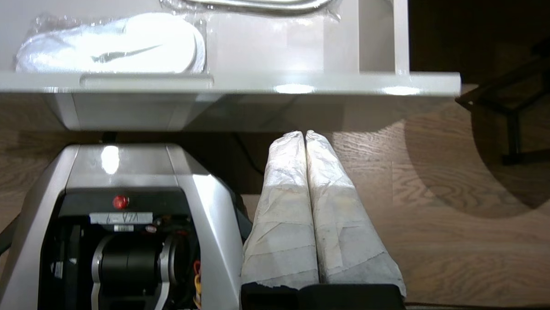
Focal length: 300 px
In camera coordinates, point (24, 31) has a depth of 47.4 centimeters.
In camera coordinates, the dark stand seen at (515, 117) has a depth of 79.4 centimeters.
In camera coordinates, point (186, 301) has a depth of 63.1 centimeters.
